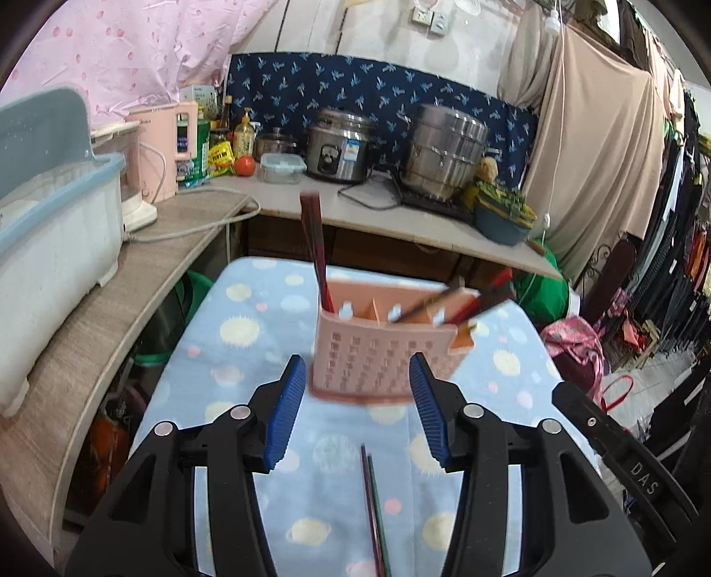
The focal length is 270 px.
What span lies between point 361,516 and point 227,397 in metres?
0.21

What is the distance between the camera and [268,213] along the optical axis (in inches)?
25.71

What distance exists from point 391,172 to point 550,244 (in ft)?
3.12

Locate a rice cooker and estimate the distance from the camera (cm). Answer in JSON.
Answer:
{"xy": [339, 147], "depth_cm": 82.8}

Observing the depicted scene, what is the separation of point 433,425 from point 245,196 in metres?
0.68

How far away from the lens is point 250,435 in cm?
7.1

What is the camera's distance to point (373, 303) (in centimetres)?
30.4

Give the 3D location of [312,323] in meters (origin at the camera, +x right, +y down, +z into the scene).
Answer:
(-0.069, 0.056, 0.426)

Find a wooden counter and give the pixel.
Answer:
(80, 320)

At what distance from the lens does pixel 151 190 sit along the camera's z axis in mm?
489

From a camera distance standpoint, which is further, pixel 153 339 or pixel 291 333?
pixel 153 339

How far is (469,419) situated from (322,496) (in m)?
0.24

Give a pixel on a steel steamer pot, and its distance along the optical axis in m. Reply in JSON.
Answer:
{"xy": [444, 150], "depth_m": 0.762}

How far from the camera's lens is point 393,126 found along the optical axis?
1.03m

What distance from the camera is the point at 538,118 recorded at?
893mm

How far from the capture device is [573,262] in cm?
112.7

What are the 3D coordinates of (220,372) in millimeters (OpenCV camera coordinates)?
(-178, 111, 315)

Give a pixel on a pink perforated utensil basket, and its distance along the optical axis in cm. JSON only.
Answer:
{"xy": [381, 350], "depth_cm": 26.5}

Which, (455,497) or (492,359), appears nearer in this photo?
(455,497)

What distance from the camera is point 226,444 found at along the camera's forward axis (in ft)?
0.20

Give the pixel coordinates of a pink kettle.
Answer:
(160,150)
